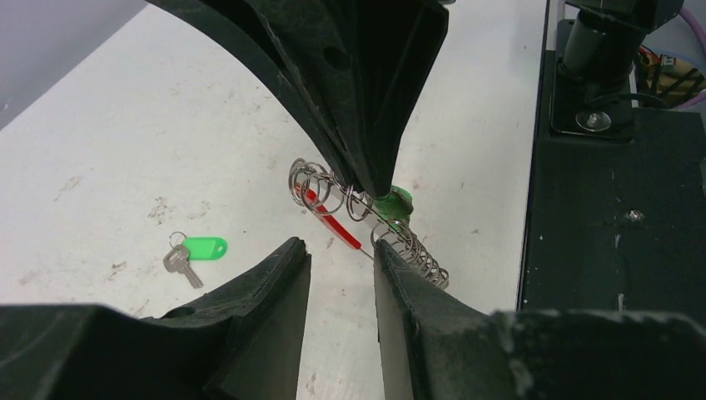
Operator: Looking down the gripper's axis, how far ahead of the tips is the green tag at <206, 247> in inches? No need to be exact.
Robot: About 4 in.
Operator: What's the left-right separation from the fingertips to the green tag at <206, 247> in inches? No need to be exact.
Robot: Left: 5 in.
